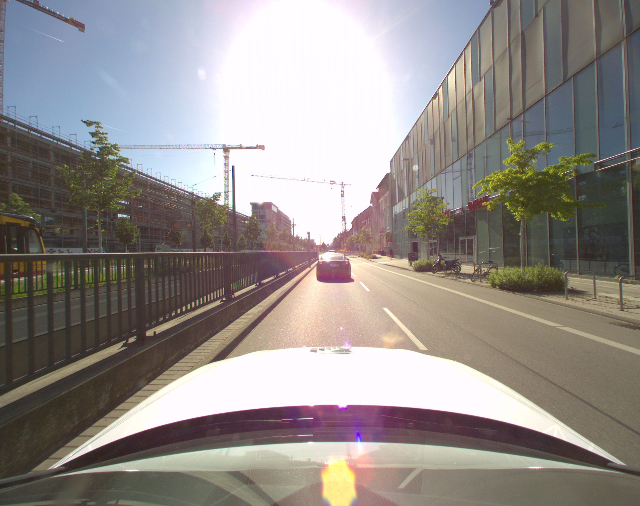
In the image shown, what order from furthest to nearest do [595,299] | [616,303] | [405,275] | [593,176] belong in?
[405,275]
[593,176]
[595,299]
[616,303]

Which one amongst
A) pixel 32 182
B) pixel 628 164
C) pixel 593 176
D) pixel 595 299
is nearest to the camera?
pixel 595 299

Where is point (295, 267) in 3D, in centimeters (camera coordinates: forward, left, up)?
(1570, 149, -86)

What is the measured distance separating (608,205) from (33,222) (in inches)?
932

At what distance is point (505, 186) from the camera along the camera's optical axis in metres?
10.0

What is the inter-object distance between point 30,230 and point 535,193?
22.0 m

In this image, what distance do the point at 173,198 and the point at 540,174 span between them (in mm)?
83886

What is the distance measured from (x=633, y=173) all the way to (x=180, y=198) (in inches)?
3470

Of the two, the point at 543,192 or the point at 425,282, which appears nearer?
the point at 543,192

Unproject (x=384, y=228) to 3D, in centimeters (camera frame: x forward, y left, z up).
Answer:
(5155, -1305, 486)

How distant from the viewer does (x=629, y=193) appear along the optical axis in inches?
361

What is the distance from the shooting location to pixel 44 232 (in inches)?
514

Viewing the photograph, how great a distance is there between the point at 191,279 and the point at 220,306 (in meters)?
1.00

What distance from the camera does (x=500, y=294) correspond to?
8.82 metres

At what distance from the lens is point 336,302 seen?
759 centimetres

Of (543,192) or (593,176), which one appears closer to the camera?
(543,192)

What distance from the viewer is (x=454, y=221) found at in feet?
74.4

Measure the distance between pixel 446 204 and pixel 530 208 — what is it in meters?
11.1

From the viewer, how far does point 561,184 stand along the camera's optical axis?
1026cm

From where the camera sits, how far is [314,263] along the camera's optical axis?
28012mm

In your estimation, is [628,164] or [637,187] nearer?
[628,164]

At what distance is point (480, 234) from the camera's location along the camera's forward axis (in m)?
18.9

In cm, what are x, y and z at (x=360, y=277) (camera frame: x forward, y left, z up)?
(1460, -235, -140)
